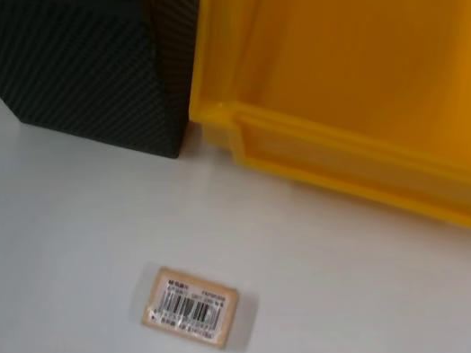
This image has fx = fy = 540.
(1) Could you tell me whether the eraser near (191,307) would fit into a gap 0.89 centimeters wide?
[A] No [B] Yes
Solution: A
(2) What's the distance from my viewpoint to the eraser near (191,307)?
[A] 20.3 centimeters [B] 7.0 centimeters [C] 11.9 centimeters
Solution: A
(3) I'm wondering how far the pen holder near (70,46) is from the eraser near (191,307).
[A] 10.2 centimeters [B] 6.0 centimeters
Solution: A
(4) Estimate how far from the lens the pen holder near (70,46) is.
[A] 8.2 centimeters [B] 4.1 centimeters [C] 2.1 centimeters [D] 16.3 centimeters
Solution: D
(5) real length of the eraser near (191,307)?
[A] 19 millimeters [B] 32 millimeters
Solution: B
